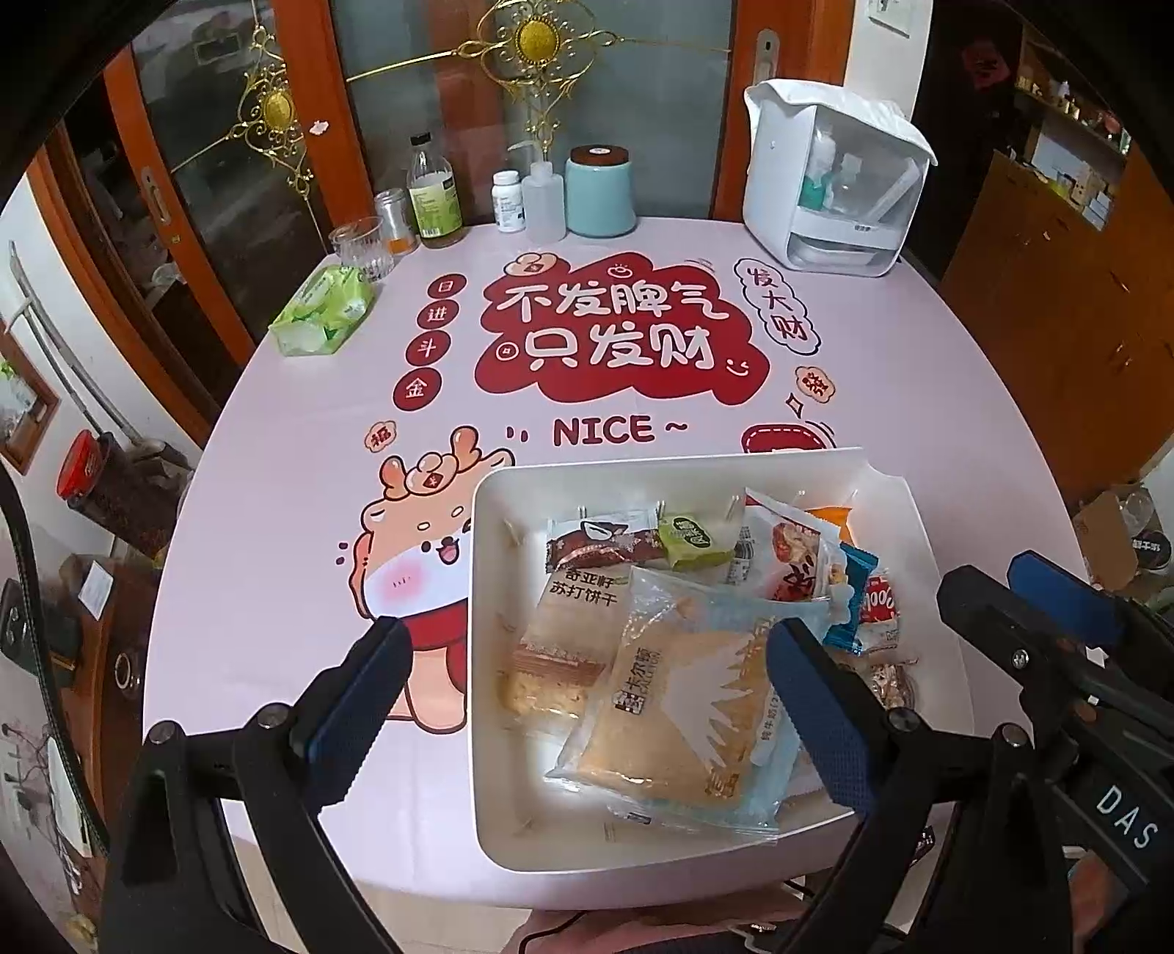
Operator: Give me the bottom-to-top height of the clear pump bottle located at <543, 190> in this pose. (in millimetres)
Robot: 120 mm
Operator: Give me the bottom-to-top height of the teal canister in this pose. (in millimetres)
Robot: 133 mm
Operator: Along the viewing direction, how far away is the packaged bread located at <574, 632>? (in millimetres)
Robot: 269 mm
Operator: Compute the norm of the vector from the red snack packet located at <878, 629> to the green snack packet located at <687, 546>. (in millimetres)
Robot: 157 mm
